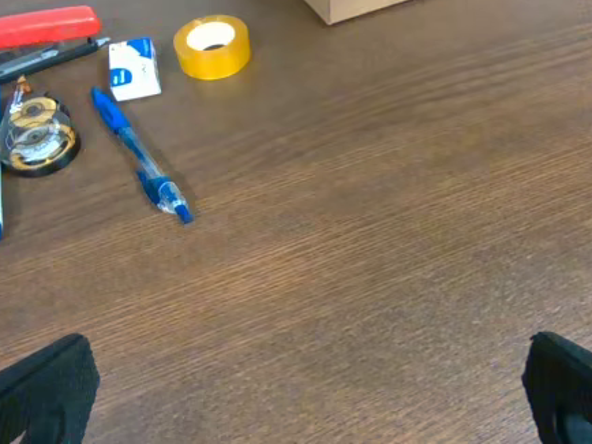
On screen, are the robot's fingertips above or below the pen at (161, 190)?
Below
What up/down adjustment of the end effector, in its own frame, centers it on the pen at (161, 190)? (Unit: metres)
Down: 0.035 metres
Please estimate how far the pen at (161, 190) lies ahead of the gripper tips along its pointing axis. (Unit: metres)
0.159 metres
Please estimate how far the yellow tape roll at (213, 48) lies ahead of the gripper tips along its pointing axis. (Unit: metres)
0.266 metres
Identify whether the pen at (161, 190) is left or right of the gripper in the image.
Left
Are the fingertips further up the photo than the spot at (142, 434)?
Yes
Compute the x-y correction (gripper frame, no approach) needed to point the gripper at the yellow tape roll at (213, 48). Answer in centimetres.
Left: 7.4 centimetres / up: 2.9 centimetres
